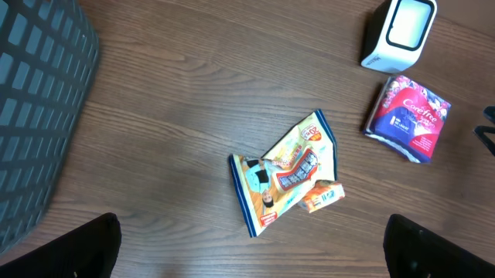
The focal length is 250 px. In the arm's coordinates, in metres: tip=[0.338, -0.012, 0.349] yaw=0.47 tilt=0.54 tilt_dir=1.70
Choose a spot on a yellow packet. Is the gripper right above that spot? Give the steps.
Yellow packet: pixel (275, 177)
Going straight down, the gripper lands at: (208, 168)
Error right in the image: about 0.109 m
Error up in the image: about -0.013 m
Image right, in the arm's axes = (cos(yaw), sin(yaw)) = (cos(0.47), sin(0.47)) = (0.892, 0.453)
Image up, in the arm's axes = (-sin(yaw), cos(yaw)) = (-0.453, 0.892)
Move = error right * image right + error up * image up = 0.109 * (0.892, 0.453) + (-0.013) * (-0.453, 0.892) = (0.103, 0.038) m
Goal = tip + move = (0.338, -0.012) + (0.103, 0.038) = (0.441, 0.026) m
Length of the move = sqrt(0.103^2 + 0.038^2) = 0.110 m
Lined up (within 0.02 m)? 0.110 >= 0.02, so no
